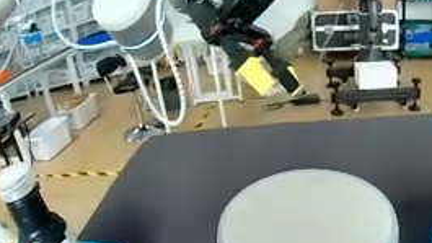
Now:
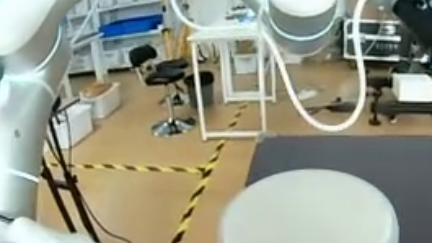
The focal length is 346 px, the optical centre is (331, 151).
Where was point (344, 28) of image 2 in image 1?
[313, 21]
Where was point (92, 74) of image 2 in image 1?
[70, 86]
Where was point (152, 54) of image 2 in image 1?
[120, 63]
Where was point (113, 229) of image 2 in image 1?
hidden
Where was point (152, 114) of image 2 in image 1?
[125, 121]
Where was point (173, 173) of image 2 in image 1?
hidden
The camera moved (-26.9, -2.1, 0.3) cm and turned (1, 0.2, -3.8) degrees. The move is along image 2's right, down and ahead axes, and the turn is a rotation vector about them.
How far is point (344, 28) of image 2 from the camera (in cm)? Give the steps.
Same point in image 1: (313, 21)
Lens distortion: too large to triangulate
Depth by eye ≈ 377.3 cm
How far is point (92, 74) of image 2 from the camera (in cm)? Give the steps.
Same point in image 1: (70, 86)
Lens distortion: too large to triangulate
Depth by eye ≈ 362.2 cm
